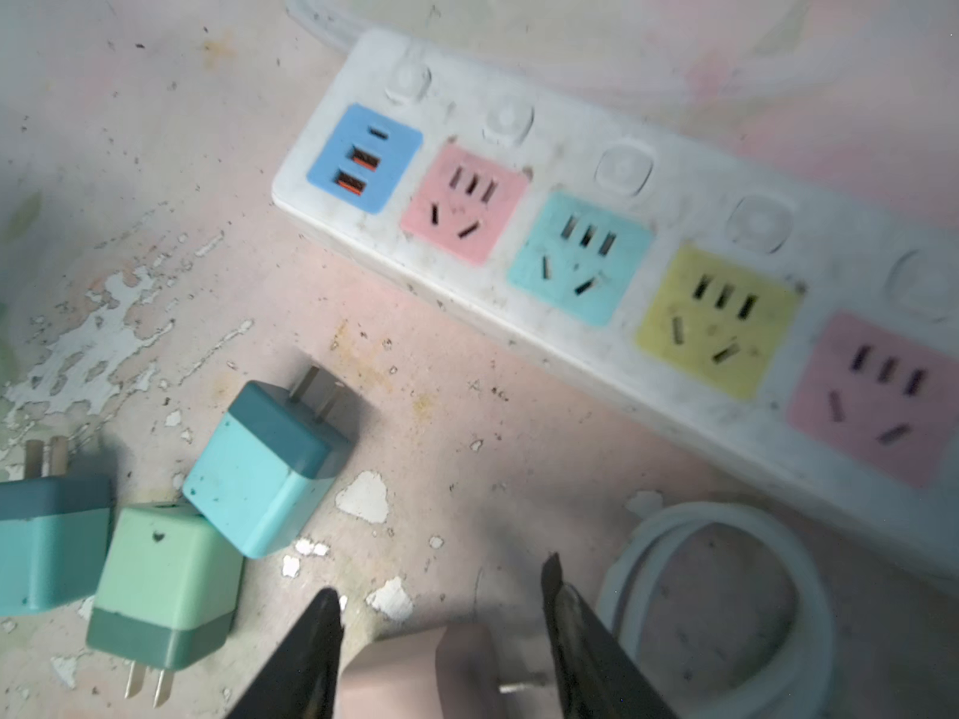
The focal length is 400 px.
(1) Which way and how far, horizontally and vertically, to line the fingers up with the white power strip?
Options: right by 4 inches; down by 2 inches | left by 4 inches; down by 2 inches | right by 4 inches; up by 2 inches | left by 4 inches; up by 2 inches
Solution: right by 4 inches; up by 2 inches
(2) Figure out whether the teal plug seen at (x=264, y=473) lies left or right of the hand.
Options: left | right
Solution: left
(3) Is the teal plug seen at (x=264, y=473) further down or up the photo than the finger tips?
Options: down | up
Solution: up
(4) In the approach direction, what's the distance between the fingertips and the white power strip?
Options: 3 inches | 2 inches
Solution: 2 inches
